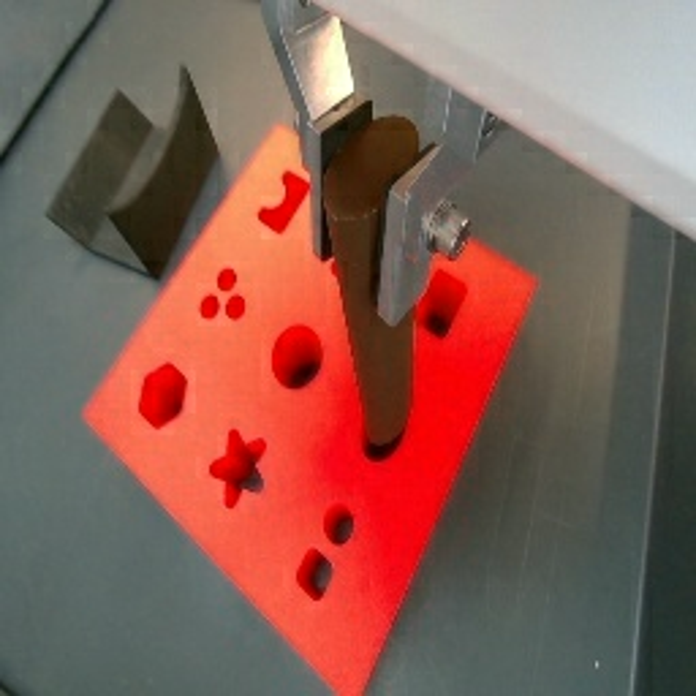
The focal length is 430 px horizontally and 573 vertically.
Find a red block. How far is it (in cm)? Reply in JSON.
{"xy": [327, 542], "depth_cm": 25.0}
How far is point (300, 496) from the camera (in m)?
0.260
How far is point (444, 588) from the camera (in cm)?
27.9
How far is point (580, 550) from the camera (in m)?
0.277
